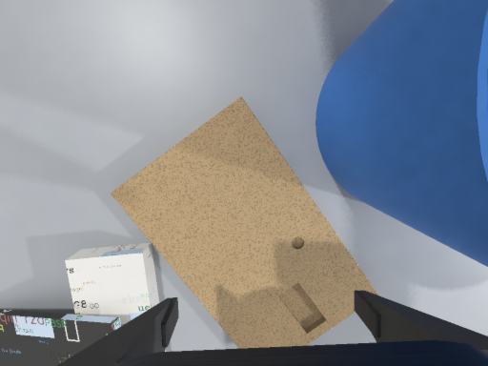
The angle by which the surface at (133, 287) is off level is 0°.
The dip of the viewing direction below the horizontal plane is 82°.
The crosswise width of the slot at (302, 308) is 1.9cm.
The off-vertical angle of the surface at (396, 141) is 3°.
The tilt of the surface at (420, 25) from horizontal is 87°.
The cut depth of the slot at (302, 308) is 0.5cm.
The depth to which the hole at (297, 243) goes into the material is 0.3cm.
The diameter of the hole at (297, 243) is 0.9cm.
